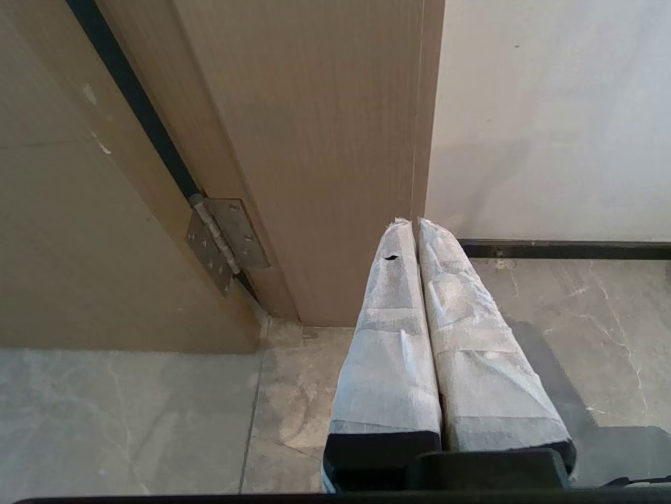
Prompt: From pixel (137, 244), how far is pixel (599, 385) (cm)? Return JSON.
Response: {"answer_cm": 70.4}

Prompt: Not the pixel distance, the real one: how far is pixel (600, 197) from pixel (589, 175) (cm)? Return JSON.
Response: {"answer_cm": 6.2}

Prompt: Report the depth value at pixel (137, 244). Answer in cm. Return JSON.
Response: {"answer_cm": 49.9}

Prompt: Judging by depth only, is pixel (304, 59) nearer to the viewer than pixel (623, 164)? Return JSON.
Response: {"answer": true}

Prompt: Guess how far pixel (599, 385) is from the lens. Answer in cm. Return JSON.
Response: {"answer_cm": 70.2}

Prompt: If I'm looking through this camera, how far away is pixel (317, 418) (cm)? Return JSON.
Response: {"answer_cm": 72.3}

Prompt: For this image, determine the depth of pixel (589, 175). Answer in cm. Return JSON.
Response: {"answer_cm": 65.4}

